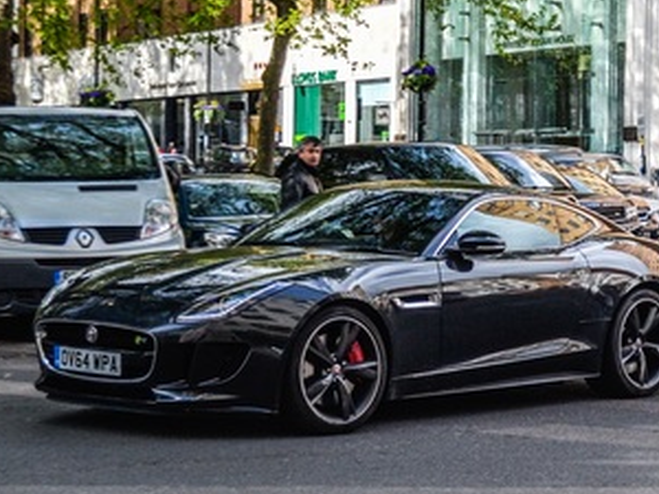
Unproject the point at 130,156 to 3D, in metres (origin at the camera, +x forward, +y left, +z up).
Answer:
(17.96, 1.80, 0.82)

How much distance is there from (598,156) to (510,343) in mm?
27714

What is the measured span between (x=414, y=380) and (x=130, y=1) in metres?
35.4

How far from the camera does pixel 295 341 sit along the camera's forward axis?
10.2 meters

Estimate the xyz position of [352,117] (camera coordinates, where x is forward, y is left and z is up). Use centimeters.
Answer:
(6827, -81, 450)

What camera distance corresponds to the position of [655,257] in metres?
12.4

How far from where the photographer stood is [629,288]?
1206 cm

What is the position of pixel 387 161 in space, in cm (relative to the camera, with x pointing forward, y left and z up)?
(2090, -62, 91)

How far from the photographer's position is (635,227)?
28095 mm

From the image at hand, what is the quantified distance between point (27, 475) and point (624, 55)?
54.1m

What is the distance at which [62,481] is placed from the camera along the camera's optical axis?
354 inches

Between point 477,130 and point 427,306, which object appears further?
point 477,130

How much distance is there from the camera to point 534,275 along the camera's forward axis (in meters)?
11.6

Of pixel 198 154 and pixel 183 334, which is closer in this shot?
pixel 183 334

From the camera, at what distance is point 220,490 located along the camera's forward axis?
8678 millimetres

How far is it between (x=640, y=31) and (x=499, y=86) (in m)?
5.67

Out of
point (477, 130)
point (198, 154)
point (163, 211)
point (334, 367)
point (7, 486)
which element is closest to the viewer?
point (7, 486)

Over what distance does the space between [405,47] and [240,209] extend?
4399 cm

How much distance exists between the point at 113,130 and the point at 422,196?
6.98 meters

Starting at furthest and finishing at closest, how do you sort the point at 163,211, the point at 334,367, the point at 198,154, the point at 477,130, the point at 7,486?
the point at 198,154, the point at 477,130, the point at 163,211, the point at 334,367, the point at 7,486

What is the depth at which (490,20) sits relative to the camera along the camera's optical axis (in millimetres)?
65280

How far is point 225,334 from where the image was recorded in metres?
10.1
